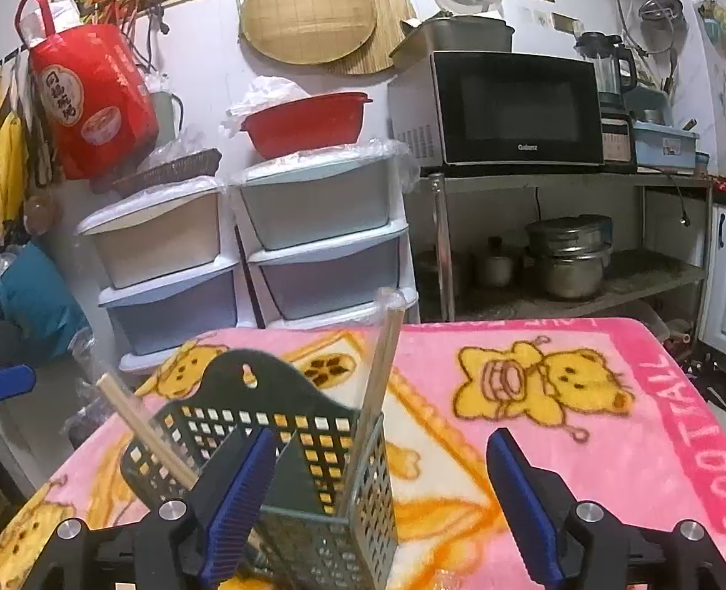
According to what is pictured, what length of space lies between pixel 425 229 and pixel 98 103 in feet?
3.147

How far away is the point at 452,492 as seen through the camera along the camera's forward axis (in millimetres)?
279

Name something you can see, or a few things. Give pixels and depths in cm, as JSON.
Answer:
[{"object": "dark green perforated utensil holder", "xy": [284, 477], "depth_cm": 21.6}, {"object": "microwave", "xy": [516, 109], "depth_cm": 70.6}, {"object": "pink bear blanket", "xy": [602, 427], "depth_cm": 30.5}]

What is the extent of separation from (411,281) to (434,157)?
0.286 metres

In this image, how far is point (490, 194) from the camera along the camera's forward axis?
1173 millimetres

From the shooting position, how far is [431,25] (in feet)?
2.251

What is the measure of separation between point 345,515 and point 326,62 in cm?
106.4

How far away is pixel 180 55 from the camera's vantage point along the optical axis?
84.6 centimetres

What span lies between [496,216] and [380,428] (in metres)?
1.121

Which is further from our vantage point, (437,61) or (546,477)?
(437,61)

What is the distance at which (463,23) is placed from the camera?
663 mm

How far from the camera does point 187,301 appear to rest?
751 mm

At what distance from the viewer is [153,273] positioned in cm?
72.7

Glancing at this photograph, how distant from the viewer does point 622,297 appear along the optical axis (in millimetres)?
934

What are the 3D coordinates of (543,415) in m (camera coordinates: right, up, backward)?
(0.183, -0.120, -0.345)

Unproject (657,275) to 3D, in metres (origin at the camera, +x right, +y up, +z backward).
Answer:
(1.016, 0.101, -1.045)

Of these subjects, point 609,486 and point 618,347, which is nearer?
point 609,486

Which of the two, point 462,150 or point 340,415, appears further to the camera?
point 462,150
